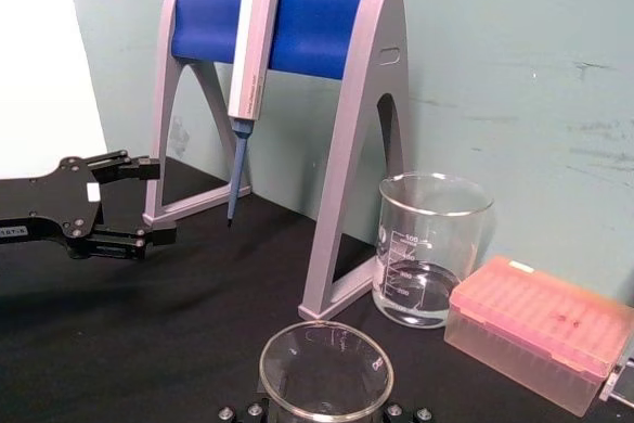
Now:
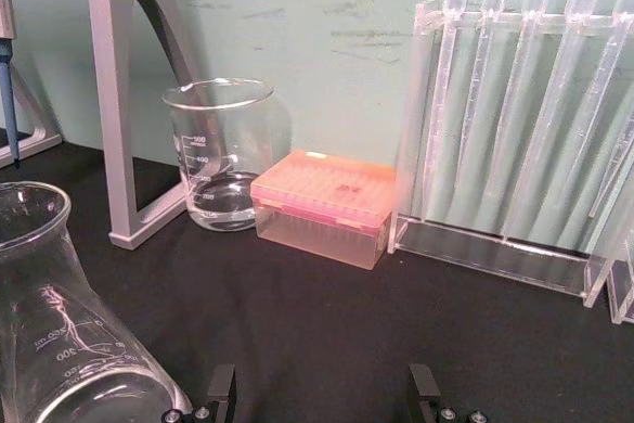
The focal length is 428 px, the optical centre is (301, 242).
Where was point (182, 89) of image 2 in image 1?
[393, 179]
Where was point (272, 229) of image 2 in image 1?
[460, 336]
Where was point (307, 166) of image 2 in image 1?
[511, 279]
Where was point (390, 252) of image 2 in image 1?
[603, 398]
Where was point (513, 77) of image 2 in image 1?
out of view
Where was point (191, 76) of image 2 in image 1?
[403, 168]
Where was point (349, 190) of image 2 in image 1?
[565, 321]
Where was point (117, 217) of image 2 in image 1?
[312, 294]
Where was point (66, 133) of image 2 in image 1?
[254, 185]
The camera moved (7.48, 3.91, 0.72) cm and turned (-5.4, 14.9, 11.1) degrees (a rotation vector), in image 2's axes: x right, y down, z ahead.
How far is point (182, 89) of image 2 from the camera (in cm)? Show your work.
Match in image 1: (393, 179)
Lens distortion: small
Corrected for the turn = (393, 179) rotated by (5.4, -14.9, -11.1) degrees = (264, 133)
Shift in x = 264 − 182 = 82 px
Pixels from centre = 264 − 301 = -37 px
Depth = (focal length × move right − pixels from centre × move ahead) ÷ shift = (428 × 7.48 − (-37) × 0.72) ÷ 82 = (3201.44 − (-26.64)) ÷ 82 = 3228.08 ÷ 82 = 39.4 cm
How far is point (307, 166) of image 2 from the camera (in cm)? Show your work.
Match in image 1: (511, 279)
Lens distortion: small
Corrected for the turn = (511, 279) rotated by (5.4, -14.9, -11.1) degrees = (386, 210)
Shift in x = 386 − 307 = 79 px
Pixels from centre = 386 − 301 = 85 px
Depth = (focal length × move right − pixels from centre × move ahead) ÷ shift = (428 × 7.48 − 85 × 0.72) ÷ 79 = (3201.44 − 61.2) ÷ 79 = 3140.24 ÷ 79 = 39.7 cm
